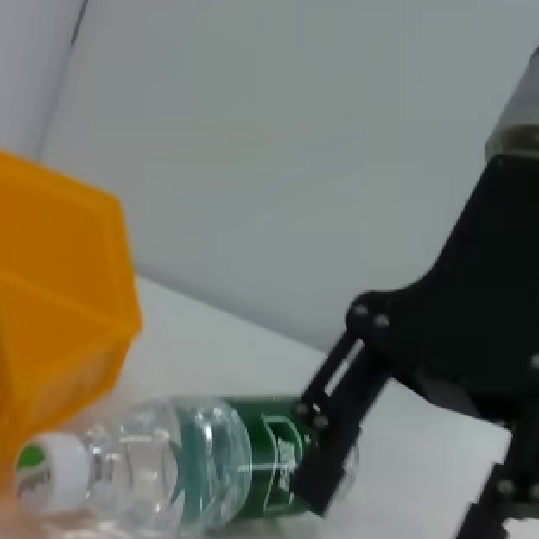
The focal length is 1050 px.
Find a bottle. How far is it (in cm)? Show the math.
Position in the image: (183, 463)
Edges: (163, 399), (163, 532)
Apparent size = 532 - 399 = 133 px
Real size ≈ 5.8 cm
Depth = focal length × real size / apparent size = 1050 × 5.8 / 133 = 45.8 cm
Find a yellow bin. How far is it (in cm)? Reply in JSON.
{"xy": [7, 251], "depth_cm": 55.8}
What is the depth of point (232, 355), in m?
0.755
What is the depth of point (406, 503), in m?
0.602
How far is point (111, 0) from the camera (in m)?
0.854
